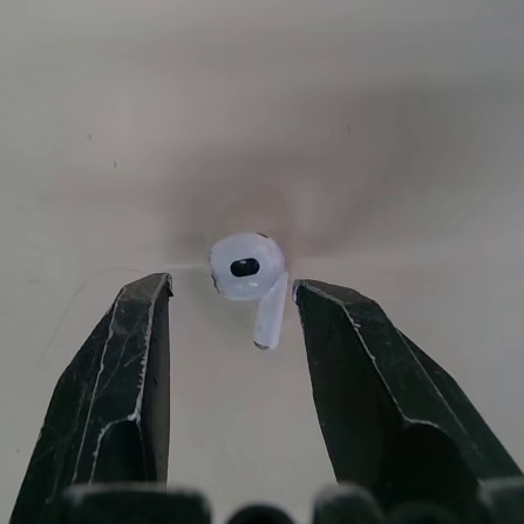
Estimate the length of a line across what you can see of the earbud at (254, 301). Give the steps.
Real span: about 2.7 cm
Edge pixels: (242, 234), (263, 348)
Span in the image = sqrt((263 - 242)^2 + (348 - 234)^2) = 116 px
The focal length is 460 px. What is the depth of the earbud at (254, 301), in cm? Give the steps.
Depth = focal length * real span / span in the image = 460 * 2.7 / 116 = 10.7 cm
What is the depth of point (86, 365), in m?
0.068
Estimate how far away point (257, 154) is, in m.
0.105
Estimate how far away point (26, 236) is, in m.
0.115
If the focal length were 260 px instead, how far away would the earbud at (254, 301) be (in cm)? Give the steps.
Depth = focal length * real span / span in the image = 260 * 2.7 / 116 = 6.1 cm
